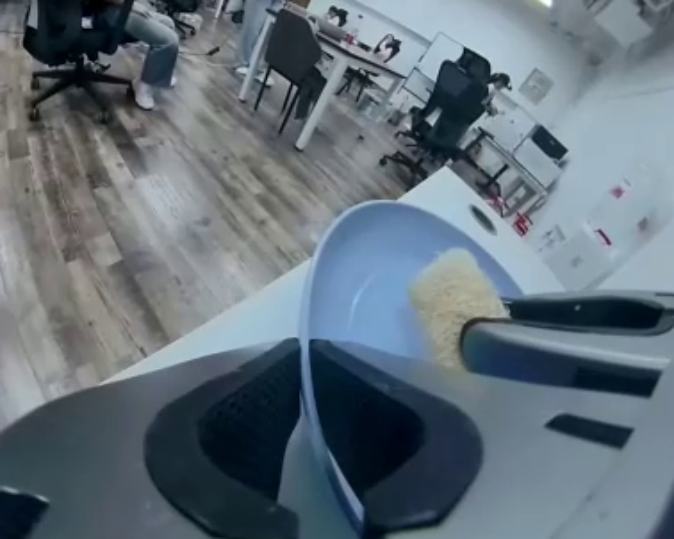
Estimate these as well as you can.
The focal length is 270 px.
Q: Estimate the depth separation of the point at [311, 6] relative to the point at [537, 149].
A. 3.55 m
B. 1.10 m
C. 1.98 m
D. 0.61 m
A: C
Q: Guess how far the point at [152, 145] is from the lens.
A. 1.58 m
B. 1.06 m
A: B
Q: What's the camera's distance to the point at [241, 229]?
A. 0.14 m
B. 1.11 m
C. 0.28 m
D. 0.56 m
A: B
Q: What's the as-the-crow-flies distance from the point at [537, 149] to the point at [152, 145]?
A. 1.70 m
B. 3.19 m
C. 0.48 m
D. 0.91 m
A: B
